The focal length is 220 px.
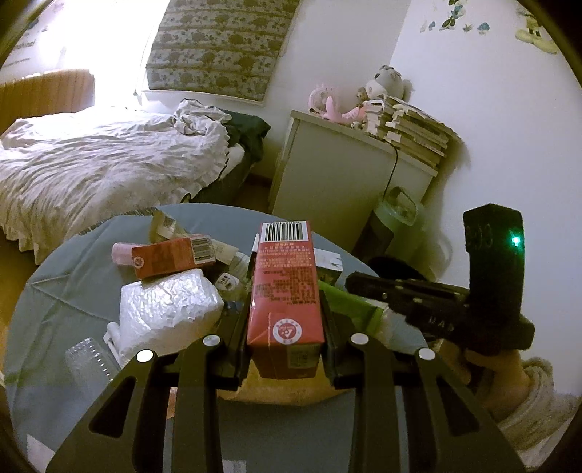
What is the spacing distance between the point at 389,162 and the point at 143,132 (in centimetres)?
138.6

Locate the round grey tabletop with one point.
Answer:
[73,284]

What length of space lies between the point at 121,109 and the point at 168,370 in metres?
2.439

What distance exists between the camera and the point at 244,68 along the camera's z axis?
1.332 metres

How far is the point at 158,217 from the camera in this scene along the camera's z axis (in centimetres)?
26.0

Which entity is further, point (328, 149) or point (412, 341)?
point (328, 149)

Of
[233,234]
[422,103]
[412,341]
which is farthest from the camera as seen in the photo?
[422,103]

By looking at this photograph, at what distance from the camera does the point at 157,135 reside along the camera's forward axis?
1085 mm

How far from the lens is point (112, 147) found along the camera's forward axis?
2.645 feet

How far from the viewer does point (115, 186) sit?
40.3 cm

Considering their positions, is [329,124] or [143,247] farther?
[329,124]

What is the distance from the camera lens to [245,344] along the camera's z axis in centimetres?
8.1

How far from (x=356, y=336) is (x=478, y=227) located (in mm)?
117

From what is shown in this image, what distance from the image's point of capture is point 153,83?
1.348 meters

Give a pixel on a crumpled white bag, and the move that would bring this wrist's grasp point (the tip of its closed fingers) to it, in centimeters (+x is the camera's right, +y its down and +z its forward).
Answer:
(167, 309), offset (-9.3, 1.8, 2.1)

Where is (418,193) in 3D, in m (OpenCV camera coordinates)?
(0.491, -0.186, 0.718)

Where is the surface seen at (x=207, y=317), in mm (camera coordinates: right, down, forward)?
(-59, 56, 154)

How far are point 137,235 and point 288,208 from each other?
22.82 inches

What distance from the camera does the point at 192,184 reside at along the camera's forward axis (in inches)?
26.51
